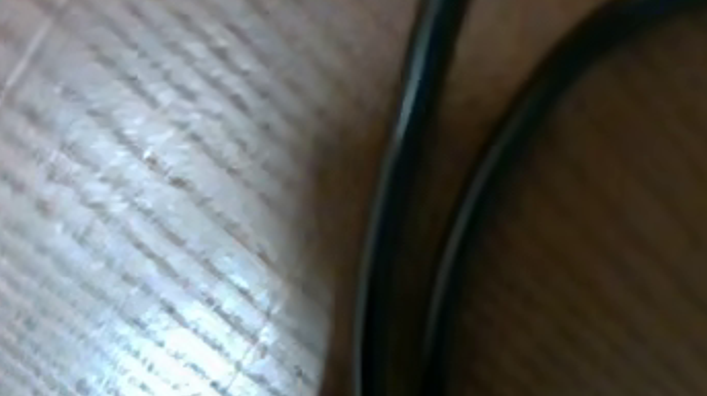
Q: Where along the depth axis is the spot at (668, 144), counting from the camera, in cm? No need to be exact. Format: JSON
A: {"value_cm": 8}
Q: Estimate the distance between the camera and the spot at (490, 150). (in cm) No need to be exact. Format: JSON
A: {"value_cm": 8}
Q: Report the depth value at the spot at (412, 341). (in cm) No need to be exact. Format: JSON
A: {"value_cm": 9}
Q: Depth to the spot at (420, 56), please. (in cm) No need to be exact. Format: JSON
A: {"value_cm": 7}
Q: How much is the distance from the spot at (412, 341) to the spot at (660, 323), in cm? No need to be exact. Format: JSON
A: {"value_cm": 3}
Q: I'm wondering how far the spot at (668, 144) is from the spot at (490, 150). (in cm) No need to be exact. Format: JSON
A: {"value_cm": 2}
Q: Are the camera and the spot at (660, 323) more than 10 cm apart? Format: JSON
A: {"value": false}
